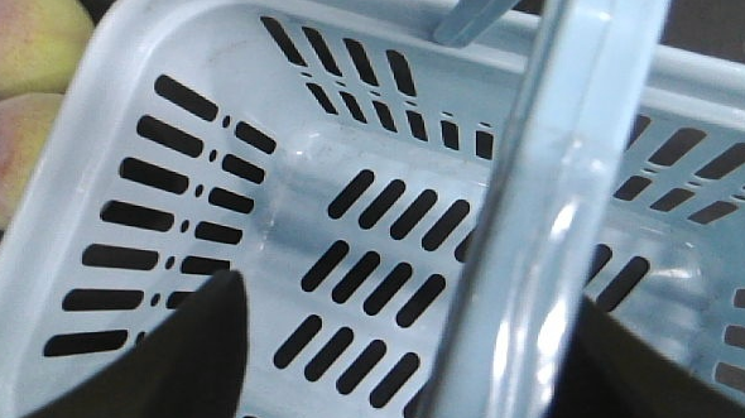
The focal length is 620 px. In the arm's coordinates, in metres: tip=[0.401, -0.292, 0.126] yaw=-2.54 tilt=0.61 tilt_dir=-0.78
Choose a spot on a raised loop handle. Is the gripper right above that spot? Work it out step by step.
Raised loop handle: at (549, 206)
Going straight down, the gripper lands at: (427, 300)
Gap right in the image: about 0.026 m
Gap up in the image: about 0.015 m
Image right, in the arm's axes = (cos(yaw), sin(yaw)) = (cos(-2.54), sin(-2.54)) = (-0.824, -0.566)
Image up, in the arm's axes = (-sin(yaw), cos(yaw)) = (0.566, -0.824)
Move = gap right * image right + gap up * image up = 0.026 * (-0.824, -0.566) + 0.015 * (0.566, -0.824) = (-0.013, -0.027) m
New position = tip + move = (0.401, -0.292) + (-0.013, -0.027) = (0.388, -0.319) m
Distance to move = sqrt((-0.013)^2 + (-0.027)^2) = 0.030 m
Lined up (within 0.02 m)? 0.030 >= 0.02, so no
